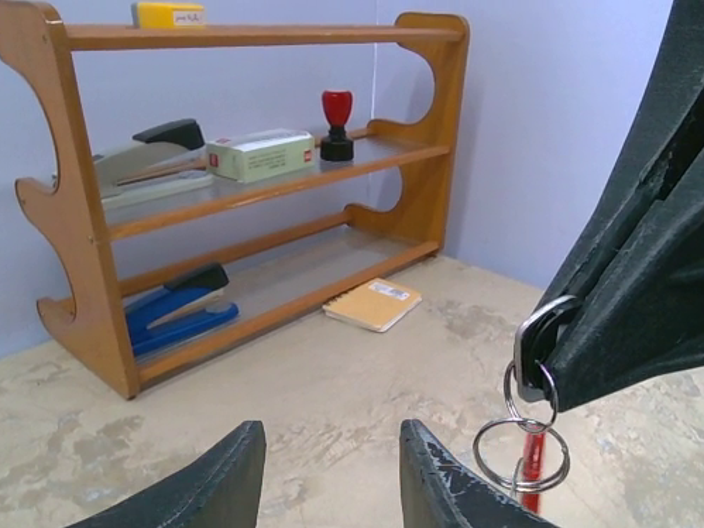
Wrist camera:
Query: How far are the tips of the gripper jaws from the wooden rack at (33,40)? Roughly is fine.
Result: approx 37 centimetres
